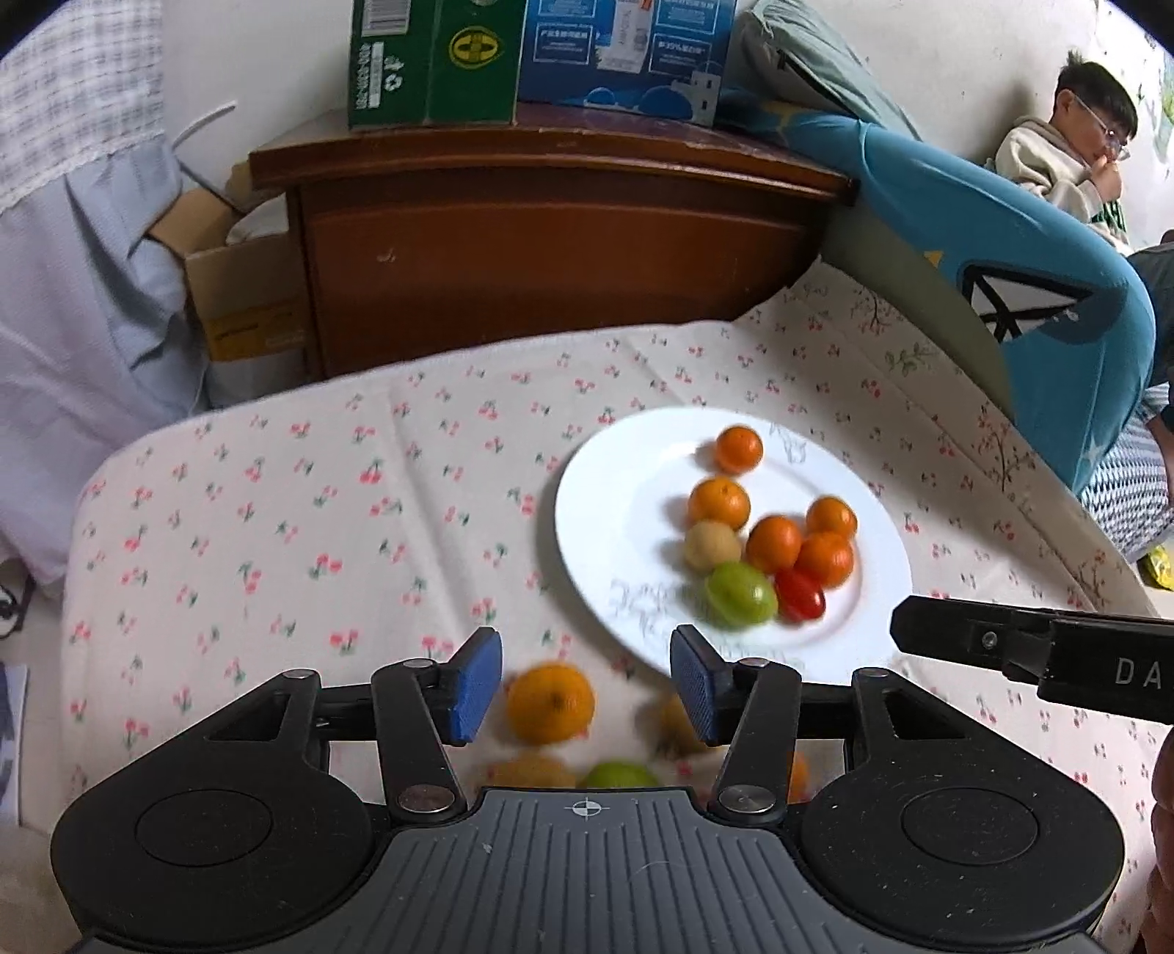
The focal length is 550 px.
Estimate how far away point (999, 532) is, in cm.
31.7
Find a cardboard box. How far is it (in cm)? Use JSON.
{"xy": [235, 293], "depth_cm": 43.1}
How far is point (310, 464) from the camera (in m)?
0.294
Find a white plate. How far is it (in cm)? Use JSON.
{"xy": [624, 500], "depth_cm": 29.8}
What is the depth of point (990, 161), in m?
0.682
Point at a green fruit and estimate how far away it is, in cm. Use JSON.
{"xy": [739, 593], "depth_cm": 24.1}
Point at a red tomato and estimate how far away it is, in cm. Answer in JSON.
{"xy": [799, 595], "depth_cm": 25.1}
